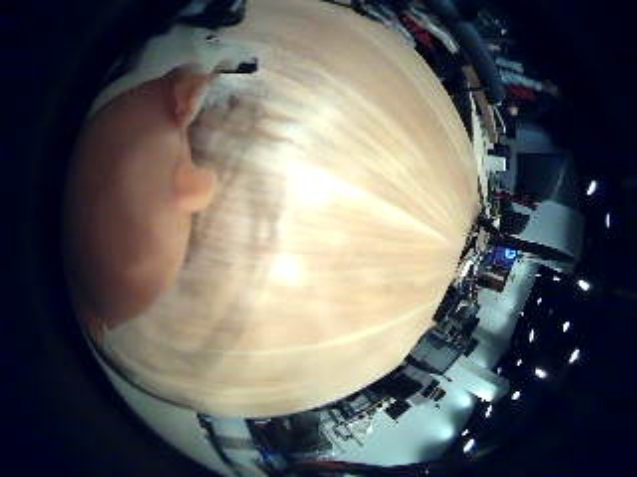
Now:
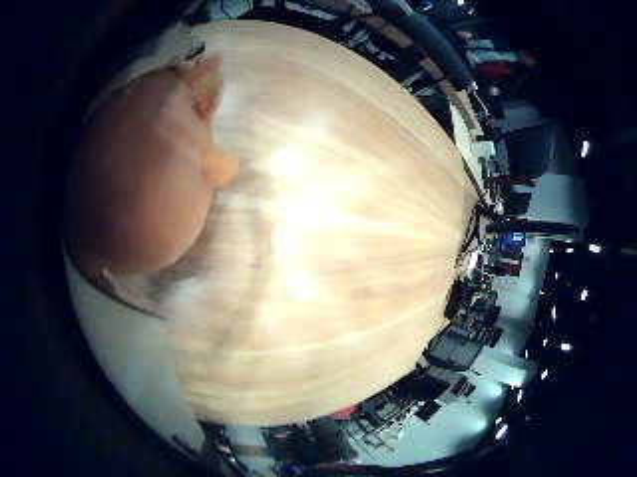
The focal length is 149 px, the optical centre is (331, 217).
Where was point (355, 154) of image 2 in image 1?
[399, 137]
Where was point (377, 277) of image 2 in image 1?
[395, 276]
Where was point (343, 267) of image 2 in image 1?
[369, 262]
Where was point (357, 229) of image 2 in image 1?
[389, 222]
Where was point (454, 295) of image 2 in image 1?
[445, 301]
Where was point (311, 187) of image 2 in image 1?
[353, 164]
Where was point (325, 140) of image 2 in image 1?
[373, 113]
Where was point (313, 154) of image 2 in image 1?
[360, 125]
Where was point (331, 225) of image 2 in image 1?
[367, 213]
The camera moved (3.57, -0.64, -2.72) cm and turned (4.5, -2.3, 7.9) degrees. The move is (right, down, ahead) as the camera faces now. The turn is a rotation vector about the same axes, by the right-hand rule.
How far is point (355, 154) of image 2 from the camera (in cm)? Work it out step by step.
Same point in image 1: (399, 137)
Lens distortion: too large to triangulate
Depth by eye ≈ 16.1 cm
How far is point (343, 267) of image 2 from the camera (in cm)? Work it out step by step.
Same point in image 1: (369, 262)
Lens distortion: small
Without the rotation = (369, 262) rotated by (-4.5, 2.3, -7.9) degrees = (383, 269)
Parallax in x = 383 − 343 = 40 px
Pixels from centre = 383 − 331 = 52 px
Depth = (focal length × move right − pixels from centre × move ahead) ÷ parallax = (149 × 3.57 − 52 × (-2.72)) ÷ 40 = (531.93 − (-141.44)) ÷ 40 = 673.37 ÷ 40 = 16.8 cm
